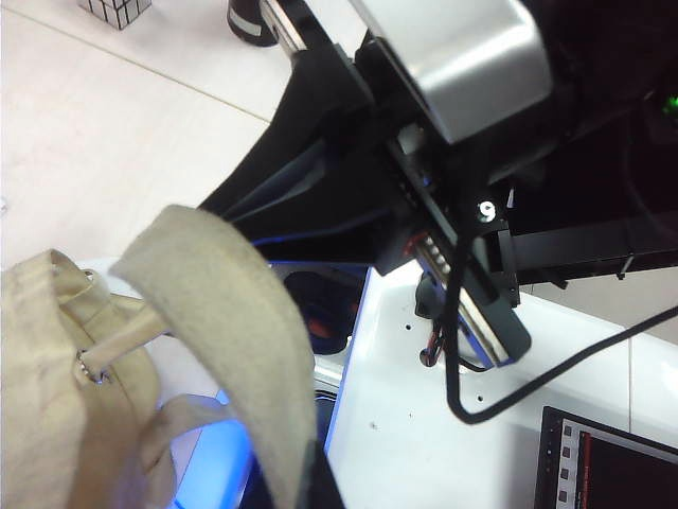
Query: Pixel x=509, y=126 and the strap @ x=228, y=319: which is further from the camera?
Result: pixel x=509, y=126
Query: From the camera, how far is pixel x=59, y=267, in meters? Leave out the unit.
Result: 0.404
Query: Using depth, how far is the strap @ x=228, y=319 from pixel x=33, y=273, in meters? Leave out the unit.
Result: 0.384
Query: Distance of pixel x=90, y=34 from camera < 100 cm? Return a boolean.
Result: true
